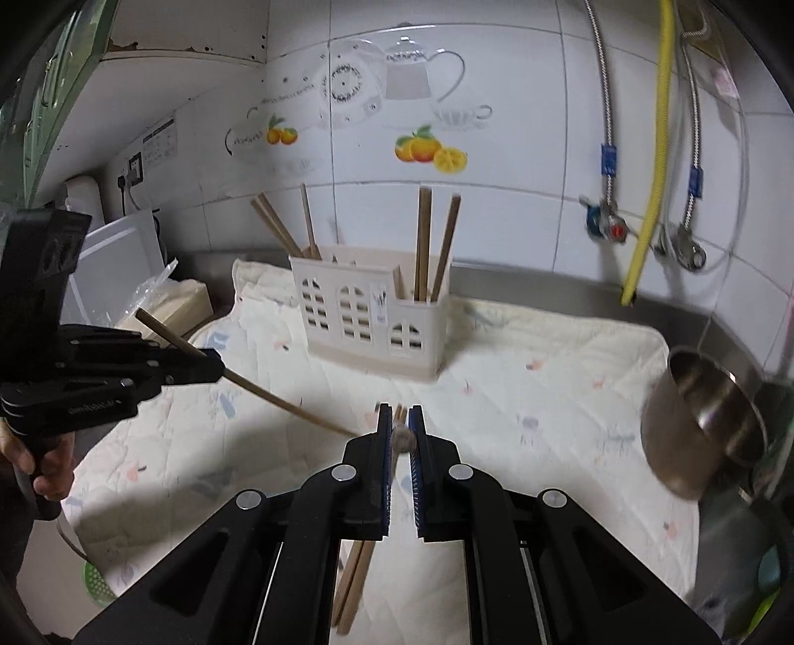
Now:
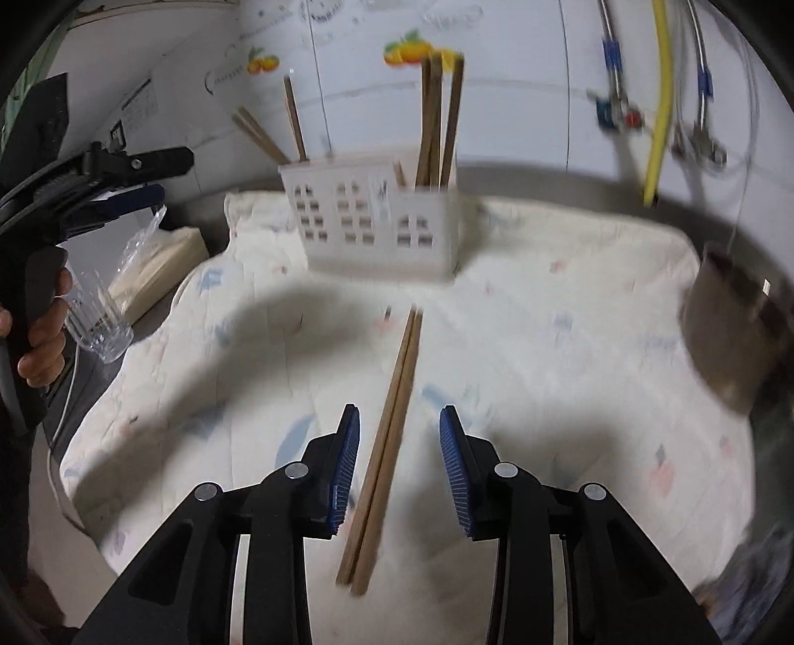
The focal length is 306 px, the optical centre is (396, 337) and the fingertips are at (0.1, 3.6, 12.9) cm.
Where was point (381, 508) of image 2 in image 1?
[362, 576]
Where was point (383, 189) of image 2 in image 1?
[382, 298]
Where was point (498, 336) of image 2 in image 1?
[472, 433]
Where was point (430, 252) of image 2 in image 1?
[419, 353]
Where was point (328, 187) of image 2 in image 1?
[333, 286]
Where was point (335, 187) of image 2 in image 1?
[340, 288]
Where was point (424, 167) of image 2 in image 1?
[418, 286]
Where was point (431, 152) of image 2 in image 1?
[424, 273]
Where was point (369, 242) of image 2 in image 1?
[366, 339]
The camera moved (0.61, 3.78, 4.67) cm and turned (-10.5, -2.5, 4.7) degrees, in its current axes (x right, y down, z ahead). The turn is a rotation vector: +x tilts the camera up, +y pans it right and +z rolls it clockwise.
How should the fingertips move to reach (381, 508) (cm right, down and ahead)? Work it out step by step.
In image 1: (362, 576)
Lens distortion: too large to triangulate
Depth ≈ 16.0 cm
Right of the camera ≈ -0.9 cm
Down from the camera ≈ 10.1 cm
From the fingertips = (right, down, depth) - fingertips = (-0.9, 10.1, 16.0) - (0.1, 3.6, 12.9) = (-1.0, 6.5, 3.1) cm
Between the fingers? no
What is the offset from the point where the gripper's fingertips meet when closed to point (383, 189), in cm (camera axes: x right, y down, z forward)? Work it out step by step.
In image 1: (382, 298)
Lens distortion: too large to triangulate
Depth ≈ 26.5 cm
Right of the camera ≈ -1.2 cm
Down from the camera ≈ -13.9 cm
From the fingertips = (right, down, depth) - fingertips = (-1.2, -13.9, 26.5) - (0.1, 3.6, 12.9) = (-1.3, -17.5, 13.6) cm
Between the fingers? no
